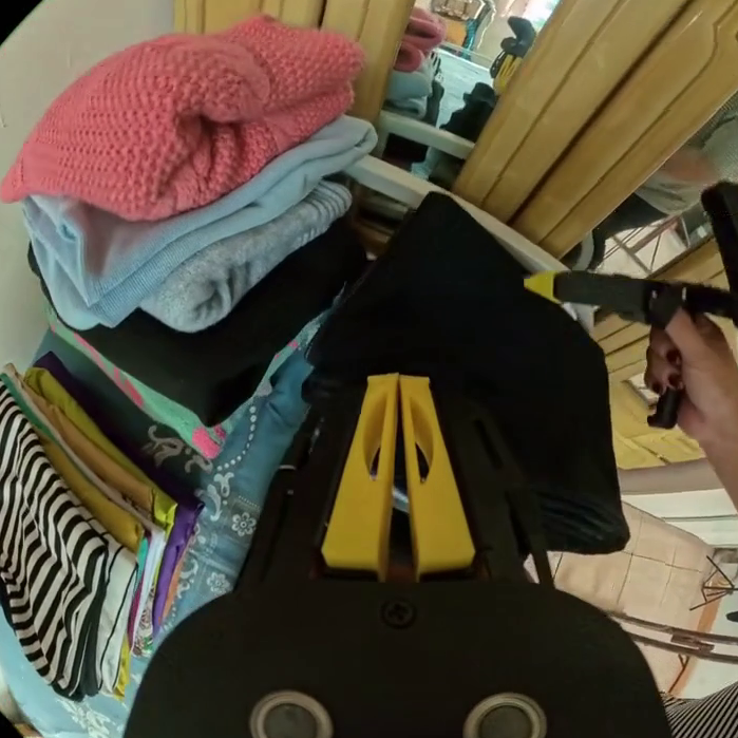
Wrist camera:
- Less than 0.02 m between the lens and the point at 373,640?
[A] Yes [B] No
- B
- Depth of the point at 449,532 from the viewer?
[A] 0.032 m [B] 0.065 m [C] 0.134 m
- B
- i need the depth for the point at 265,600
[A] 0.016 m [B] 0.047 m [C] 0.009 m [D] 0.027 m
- B
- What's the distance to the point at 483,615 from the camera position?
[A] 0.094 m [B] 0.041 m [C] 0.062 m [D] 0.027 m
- B
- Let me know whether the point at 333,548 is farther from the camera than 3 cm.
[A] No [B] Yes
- B
